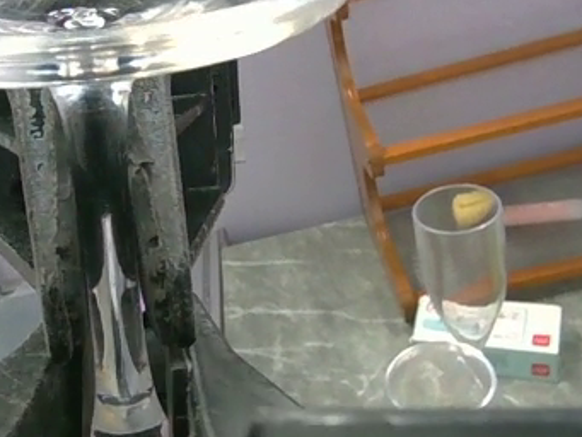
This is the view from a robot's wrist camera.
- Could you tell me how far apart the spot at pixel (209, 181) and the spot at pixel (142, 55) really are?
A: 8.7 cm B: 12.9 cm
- A
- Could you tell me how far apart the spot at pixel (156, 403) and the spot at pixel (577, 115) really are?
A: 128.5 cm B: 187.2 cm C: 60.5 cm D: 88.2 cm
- C
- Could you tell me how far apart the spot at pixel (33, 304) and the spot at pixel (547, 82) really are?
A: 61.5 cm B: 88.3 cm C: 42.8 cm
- A
